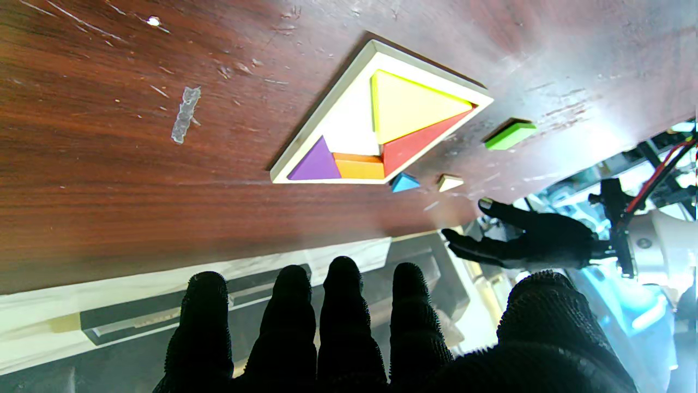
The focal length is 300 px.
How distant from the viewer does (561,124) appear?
1.445ft

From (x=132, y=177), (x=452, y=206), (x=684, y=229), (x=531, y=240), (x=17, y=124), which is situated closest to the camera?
(x=17, y=124)

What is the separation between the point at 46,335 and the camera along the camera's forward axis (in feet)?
1.199

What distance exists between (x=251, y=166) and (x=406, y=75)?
0.156 m

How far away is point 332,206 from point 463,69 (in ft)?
0.865

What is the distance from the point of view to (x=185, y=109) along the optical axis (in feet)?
0.617

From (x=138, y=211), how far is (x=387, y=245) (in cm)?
66.6

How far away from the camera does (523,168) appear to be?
613 mm

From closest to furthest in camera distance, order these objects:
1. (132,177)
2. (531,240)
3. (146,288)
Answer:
1. (132,177)
2. (531,240)
3. (146,288)

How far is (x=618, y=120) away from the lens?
1.710ft

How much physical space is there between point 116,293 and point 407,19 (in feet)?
1.672

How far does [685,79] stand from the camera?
43.6 cm

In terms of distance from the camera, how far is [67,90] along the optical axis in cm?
15.1

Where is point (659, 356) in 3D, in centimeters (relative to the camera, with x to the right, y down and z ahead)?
(179.0, 90.1, 165.6)

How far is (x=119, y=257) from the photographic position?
368 millimetres

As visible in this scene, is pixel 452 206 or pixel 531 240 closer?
pixel 531 240

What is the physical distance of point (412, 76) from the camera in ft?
0.710

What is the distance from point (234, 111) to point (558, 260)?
14.77 inches

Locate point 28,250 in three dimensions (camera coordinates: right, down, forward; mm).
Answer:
(-304, 50, 280)

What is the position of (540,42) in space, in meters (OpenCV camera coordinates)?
(0.160, -0.127, 0.242)

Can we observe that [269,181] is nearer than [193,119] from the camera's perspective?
No

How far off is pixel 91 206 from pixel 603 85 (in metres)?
0.564

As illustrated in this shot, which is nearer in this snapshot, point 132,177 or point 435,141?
point 132,177
